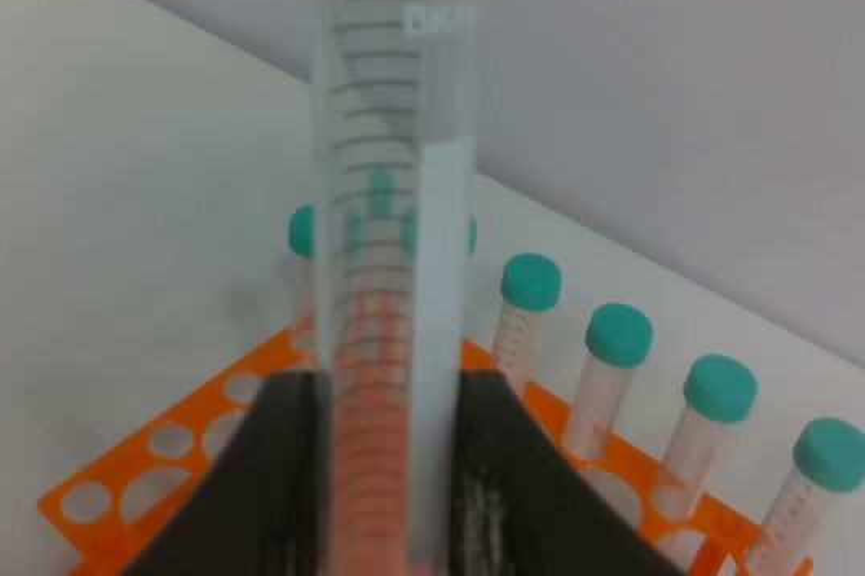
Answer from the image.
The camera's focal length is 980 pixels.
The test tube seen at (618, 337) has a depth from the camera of 14in.
